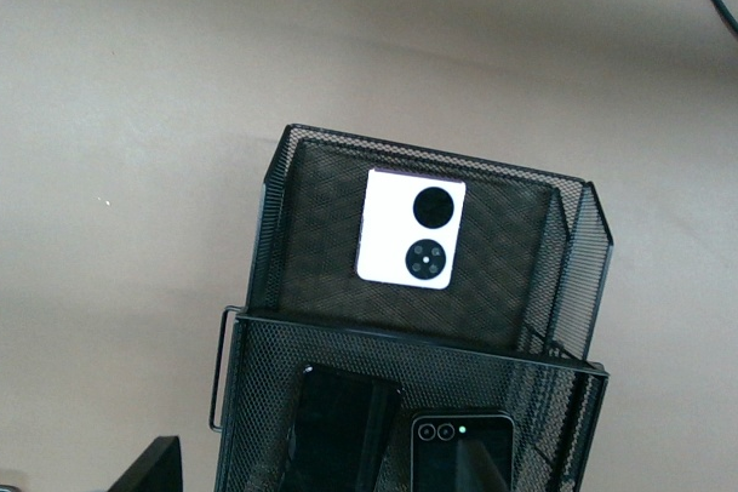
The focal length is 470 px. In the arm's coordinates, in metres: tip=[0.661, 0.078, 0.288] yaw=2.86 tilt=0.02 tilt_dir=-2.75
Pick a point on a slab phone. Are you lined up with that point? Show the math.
Slab phone: pixel (335, 459)
Where the gripper would land: (336, 311)
Gap right in the picture ~ 0.000 m
Gap up in the picture ~ -0.081 m
Picture right, in the arm's axes = (cos(yaw), sin(yaw)) = (cos(2.86), sin(2.86)) = (-0.961, 0.278)
Picture up, in the arm's axes = (-sin(yaw), cos(yaw)) = (-0.278, -0.961)
Move = gap right * picture right + gap up * picture up = 0.000 * (-0.961, 0.278) + (-0.081) * (-0.278, -0.961) = (0.023, 0.078) m
New position = tip + move = (0.661, 0.078) + (0.023, 0.078) = (0.684, 0.156) m
Length of the move = sqrt(0.023**2 + 0.078**2) = 0.081 m
Lined up (within 0.02 m)? 0.081 >= 0.02, so no
